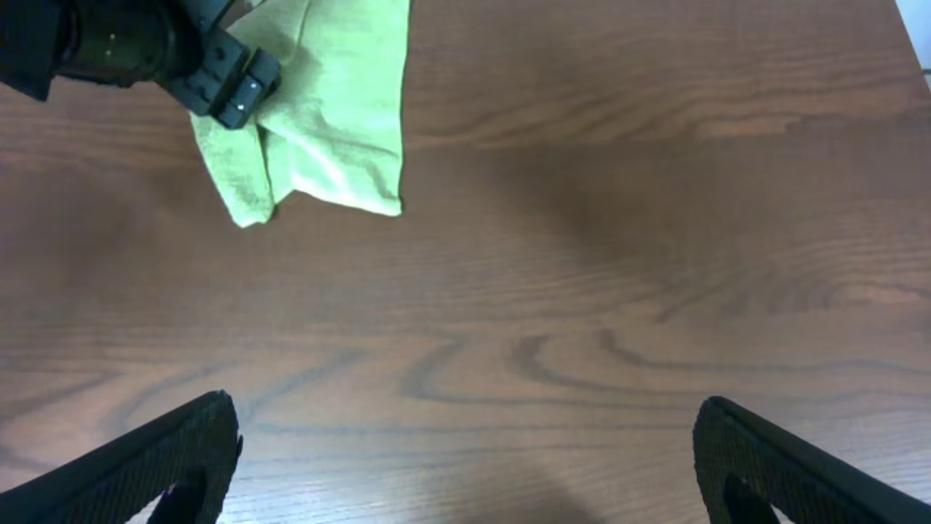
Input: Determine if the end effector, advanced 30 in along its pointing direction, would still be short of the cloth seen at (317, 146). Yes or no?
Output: no
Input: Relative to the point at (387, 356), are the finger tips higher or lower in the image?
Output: The finger tips are lower in the image.
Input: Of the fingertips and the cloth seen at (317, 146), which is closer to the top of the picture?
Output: The cloth seen at (317, 146) is nearer the top of the picture than the fingertips.
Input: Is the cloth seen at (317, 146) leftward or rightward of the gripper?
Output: Left, no doubt.
